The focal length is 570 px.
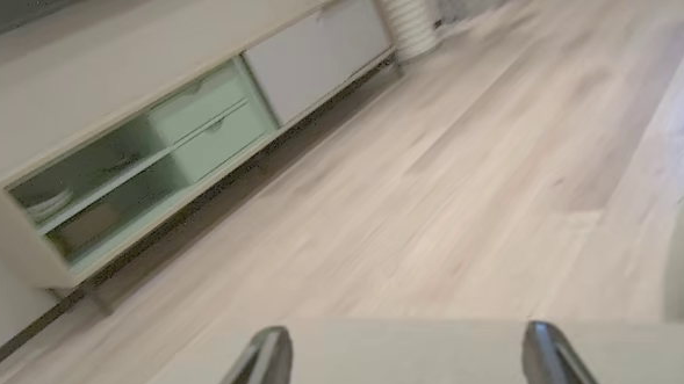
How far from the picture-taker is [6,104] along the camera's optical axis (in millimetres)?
2105

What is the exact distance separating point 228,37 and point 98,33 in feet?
1.928

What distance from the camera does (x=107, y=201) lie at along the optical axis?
2.129 meters

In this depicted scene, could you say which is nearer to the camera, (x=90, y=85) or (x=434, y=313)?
(x=434, y=313)

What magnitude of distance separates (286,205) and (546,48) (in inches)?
49.20

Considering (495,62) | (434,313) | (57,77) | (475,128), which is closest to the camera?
(434,313)

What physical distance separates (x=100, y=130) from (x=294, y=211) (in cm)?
67.1

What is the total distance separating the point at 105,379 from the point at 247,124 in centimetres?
117.1

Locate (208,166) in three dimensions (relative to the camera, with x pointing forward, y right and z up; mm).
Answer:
(2220, -488, 86)

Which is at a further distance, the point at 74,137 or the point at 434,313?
the point at 74,137

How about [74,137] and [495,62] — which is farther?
[495,62]

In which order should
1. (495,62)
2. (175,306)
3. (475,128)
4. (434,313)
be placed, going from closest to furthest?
(434,313), (175,306), (475,128), (495,62)

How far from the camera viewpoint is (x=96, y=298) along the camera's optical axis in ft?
6.298

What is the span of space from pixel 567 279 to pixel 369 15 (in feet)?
7.223

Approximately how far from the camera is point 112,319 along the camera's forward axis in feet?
6.125

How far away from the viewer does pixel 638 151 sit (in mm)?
1281

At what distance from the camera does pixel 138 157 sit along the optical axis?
2195 mm

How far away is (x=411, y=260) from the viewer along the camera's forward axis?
4.287 feet

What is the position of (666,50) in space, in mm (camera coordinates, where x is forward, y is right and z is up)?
(1763, 997, 438)

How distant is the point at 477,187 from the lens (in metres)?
1.495

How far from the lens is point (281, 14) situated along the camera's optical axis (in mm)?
3004

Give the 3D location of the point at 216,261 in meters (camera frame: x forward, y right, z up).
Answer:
(1.909, -0.408, -0.231)

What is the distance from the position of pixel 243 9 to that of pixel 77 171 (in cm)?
115.1
